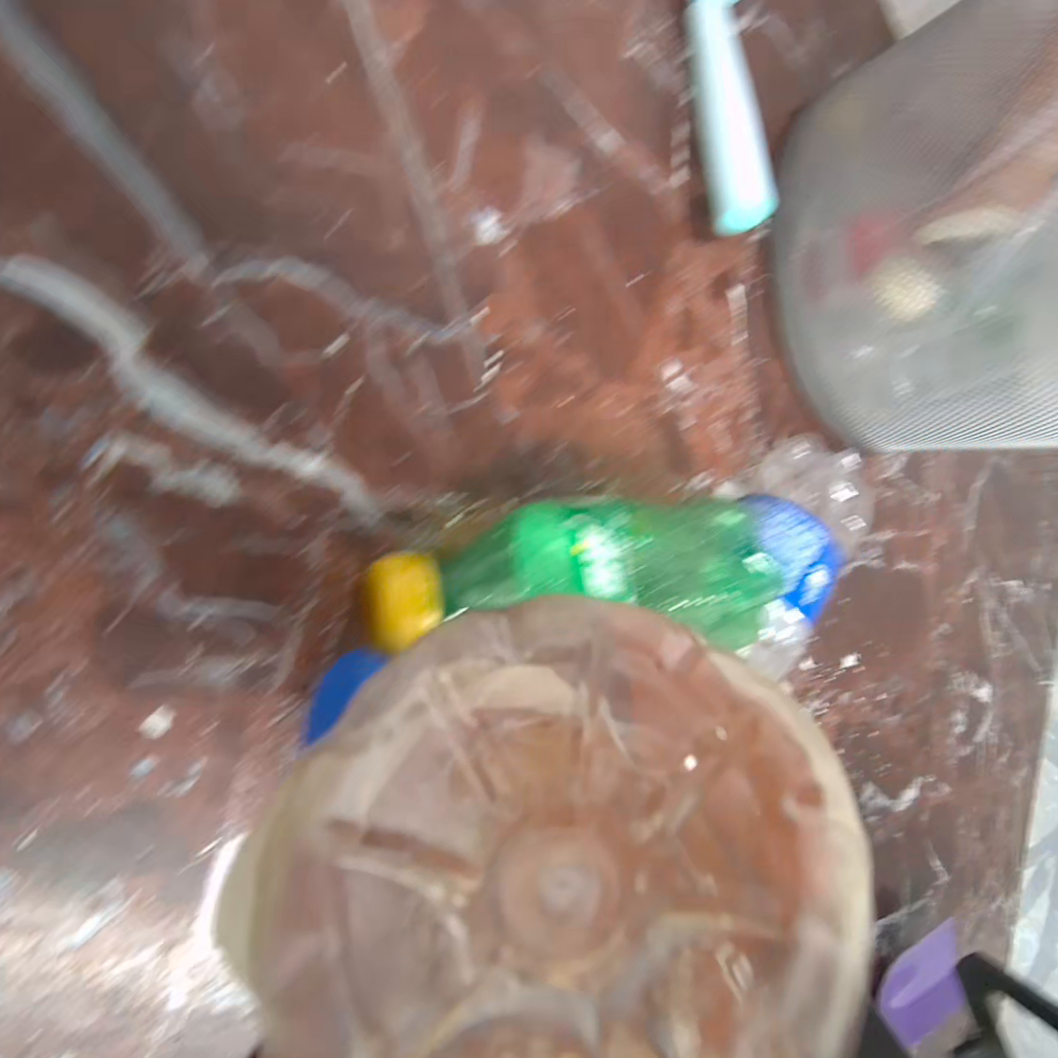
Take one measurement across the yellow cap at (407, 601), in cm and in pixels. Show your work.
Real size: about 2.4 cm
Opposite edges: (367, 607), (442, 597)
Size in pixels = sqrt((442 - 367)^2 + (607 - 597)^2) = 76 px
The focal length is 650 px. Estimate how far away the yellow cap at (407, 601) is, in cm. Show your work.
Distance from the camera = focal length * real size / size in pixels = 650 * 2.4 / 76 = 20.5 cm
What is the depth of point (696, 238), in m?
0.326
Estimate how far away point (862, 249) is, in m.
0.330
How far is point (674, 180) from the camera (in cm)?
31.6
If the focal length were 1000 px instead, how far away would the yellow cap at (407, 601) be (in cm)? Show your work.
Distance from the camera = focal length * real size / size in pixels = 1000 * 2.4 / 76 = 31.6 cm
